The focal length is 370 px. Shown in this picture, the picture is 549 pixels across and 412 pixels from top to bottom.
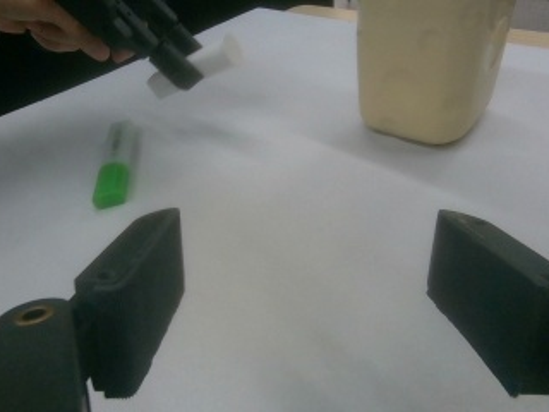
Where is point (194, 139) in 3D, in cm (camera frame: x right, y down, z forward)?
(-7.3, -6.0, 34.0)

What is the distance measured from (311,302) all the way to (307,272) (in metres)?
0.02

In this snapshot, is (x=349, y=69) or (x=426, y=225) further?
(x=349, y=69)

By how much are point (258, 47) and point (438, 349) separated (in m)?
0.43

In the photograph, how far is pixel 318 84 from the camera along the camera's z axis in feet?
1.25

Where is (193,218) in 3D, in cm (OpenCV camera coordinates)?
(-5.7, 0.9, 26.1)

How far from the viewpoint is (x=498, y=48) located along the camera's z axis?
9.87 inches

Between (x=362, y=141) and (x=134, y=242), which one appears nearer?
(x=134, y=242)

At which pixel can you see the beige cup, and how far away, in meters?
(428,69), 0.238 meters

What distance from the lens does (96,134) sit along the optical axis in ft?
1.24

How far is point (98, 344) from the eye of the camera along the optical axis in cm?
6.6

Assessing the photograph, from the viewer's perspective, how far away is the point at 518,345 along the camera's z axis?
72 mm

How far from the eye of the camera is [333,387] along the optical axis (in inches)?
6.46

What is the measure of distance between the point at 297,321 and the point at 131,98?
0.35m

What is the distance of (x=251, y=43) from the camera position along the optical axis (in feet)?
1.65

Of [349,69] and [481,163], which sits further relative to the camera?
[349,69]

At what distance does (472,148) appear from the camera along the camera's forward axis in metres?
0.27

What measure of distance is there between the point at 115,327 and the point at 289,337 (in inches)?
5.19

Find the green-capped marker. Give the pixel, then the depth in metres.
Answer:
(115,169), 0.303 metres
